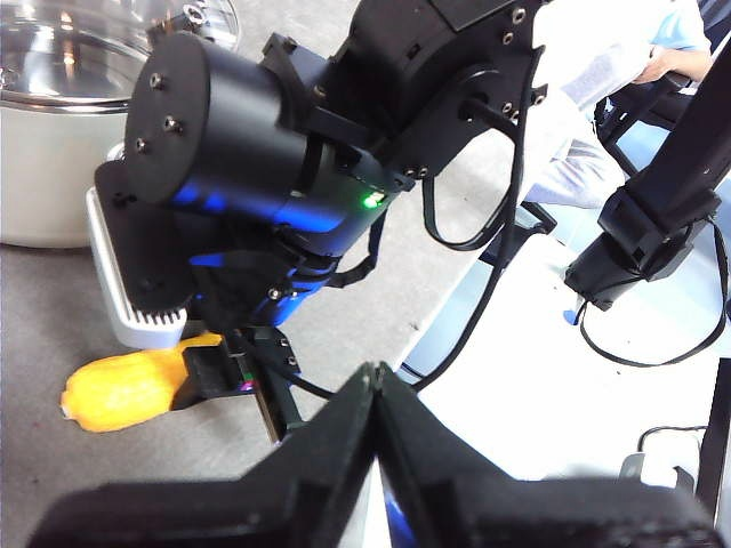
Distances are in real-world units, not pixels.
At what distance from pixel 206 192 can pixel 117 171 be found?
0.216 feet

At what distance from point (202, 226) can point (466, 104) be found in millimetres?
112

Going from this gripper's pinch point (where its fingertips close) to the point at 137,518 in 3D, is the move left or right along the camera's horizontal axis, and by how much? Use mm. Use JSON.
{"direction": "left", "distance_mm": 25}

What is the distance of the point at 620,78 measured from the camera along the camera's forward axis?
3.604 feet

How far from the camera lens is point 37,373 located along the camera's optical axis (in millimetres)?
319

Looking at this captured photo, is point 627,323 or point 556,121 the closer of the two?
point 627,323

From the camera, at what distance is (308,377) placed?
1.262ft

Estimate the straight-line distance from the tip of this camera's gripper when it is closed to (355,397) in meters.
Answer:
0.017

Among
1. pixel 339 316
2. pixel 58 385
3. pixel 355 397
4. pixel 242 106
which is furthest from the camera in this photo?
pixel 339 316

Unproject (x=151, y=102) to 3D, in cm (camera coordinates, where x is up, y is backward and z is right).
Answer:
(5.7, -17.1, -7.3)

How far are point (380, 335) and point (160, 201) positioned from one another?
0.286m

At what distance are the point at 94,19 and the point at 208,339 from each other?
26.8 cm

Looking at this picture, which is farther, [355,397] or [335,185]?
[335,185]

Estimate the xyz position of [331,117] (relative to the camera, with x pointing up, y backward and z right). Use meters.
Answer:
(0.052, -0.170, -0.014)

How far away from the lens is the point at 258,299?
0.776ft

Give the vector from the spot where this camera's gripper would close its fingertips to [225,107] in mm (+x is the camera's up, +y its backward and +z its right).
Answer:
(79, -30, -45)

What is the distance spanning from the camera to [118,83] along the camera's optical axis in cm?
42.4

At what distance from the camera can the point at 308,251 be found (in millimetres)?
220

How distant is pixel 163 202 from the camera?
0.165 m

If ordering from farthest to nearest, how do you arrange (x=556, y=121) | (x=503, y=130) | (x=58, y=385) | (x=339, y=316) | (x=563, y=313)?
1. (x=556, y=121)
2. (x=563, y=313)
3. (x=339, y=316)
4. (x=58, y=385)
5. (x=503, y=130)

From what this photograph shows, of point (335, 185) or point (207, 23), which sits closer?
point (335, 185)

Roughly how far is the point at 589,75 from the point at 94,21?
97.1 cm

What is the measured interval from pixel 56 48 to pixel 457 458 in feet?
1.537

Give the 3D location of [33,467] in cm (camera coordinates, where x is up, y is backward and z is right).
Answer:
(-10.8, -29.0, -19.0)

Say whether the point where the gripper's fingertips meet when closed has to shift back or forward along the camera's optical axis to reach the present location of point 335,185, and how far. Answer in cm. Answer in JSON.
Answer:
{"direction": "forward", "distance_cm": 6.9}

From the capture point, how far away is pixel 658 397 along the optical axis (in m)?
0.502

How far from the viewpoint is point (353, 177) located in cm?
19.3
